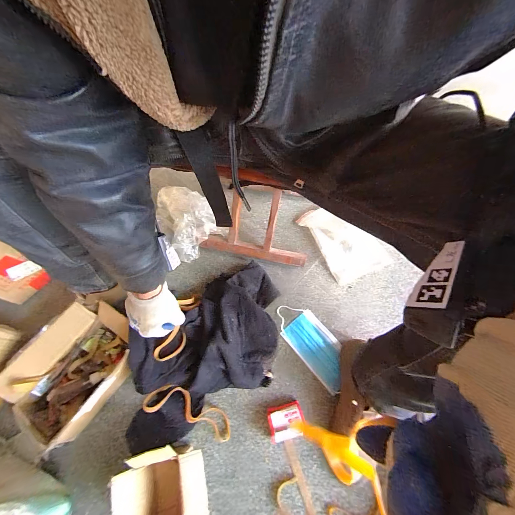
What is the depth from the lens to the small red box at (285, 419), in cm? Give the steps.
Opposite edges: (268, 427), (303, 416)
Physical span across the line of sight ≈ 7.2 cm
Apparent span = √((303 - 268)² + (427 - 416)²) = 37 px
Focal length ≈ 260 px
Depth = focal length · physical span / apparent span = 260 · 7.2 / 37 = 50.6 cm
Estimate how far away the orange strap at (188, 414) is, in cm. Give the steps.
Opposite edges: (144, 398), (230, 433)
Physical span across the line of sight ≈ 18.5 cm
Apparent span = √((230 - 144)² + (433 - 398)²) = 93 px
Depth = focal length · physical span / apparent span = 260 · 18.5 / 93 = 51.7 cm
